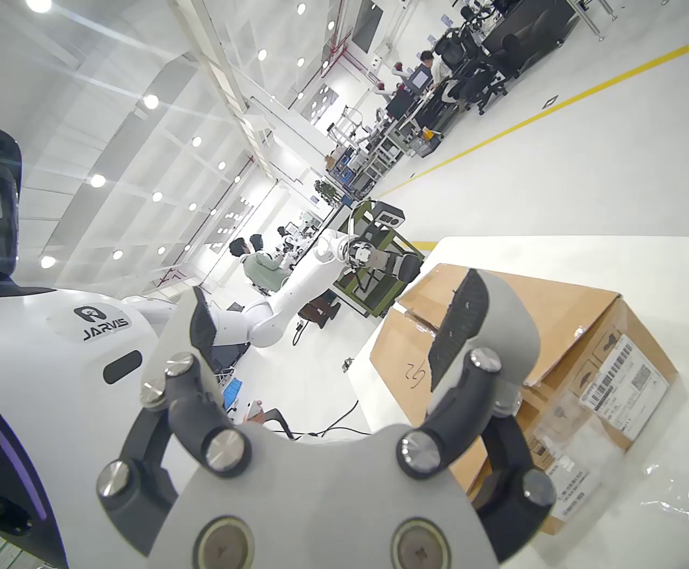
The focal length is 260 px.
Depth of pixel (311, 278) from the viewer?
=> 2.2 ft
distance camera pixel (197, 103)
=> 14.1 ft
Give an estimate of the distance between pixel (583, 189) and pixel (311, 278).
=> 5.1 ft
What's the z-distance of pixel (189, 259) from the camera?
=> 20.8 ft
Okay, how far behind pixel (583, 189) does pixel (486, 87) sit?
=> 6.7 ft
